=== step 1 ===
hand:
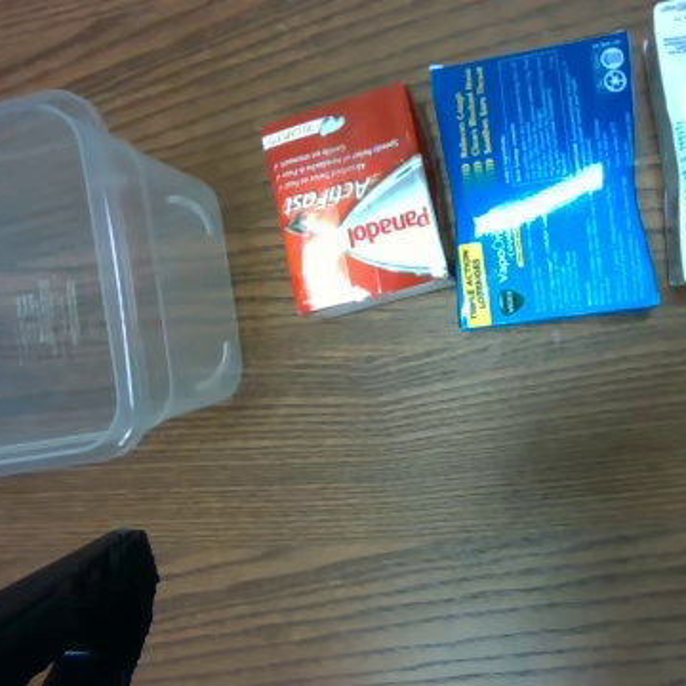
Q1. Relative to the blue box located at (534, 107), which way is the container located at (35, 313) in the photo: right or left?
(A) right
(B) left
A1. (B) left

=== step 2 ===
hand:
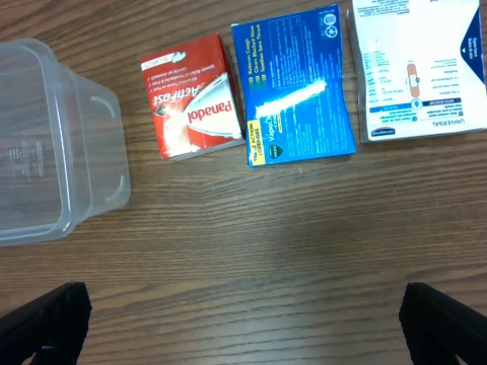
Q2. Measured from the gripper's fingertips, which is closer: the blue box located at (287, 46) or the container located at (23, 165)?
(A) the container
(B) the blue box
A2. (B) the blue box

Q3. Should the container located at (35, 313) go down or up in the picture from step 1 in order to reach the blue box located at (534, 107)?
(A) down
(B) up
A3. (B) up

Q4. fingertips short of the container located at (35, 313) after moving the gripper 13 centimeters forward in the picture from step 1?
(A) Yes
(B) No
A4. (A) Yes

